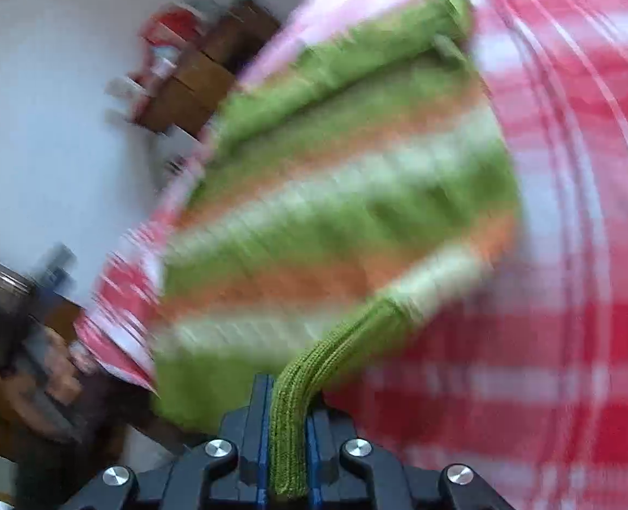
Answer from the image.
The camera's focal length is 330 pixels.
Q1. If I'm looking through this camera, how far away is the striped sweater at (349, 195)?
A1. 242 mm from the camera.

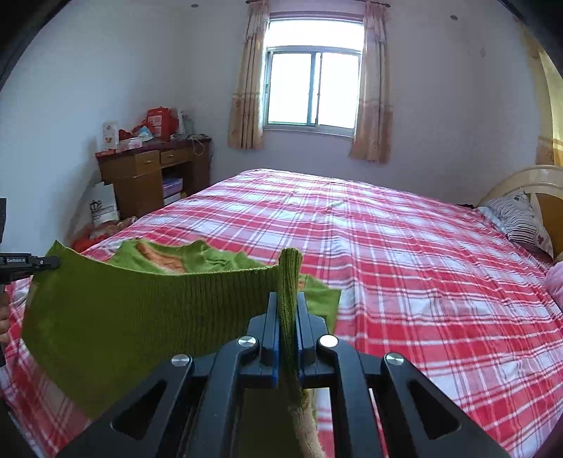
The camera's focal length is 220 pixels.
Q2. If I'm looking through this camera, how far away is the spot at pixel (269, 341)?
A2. 73 mm from the camera.

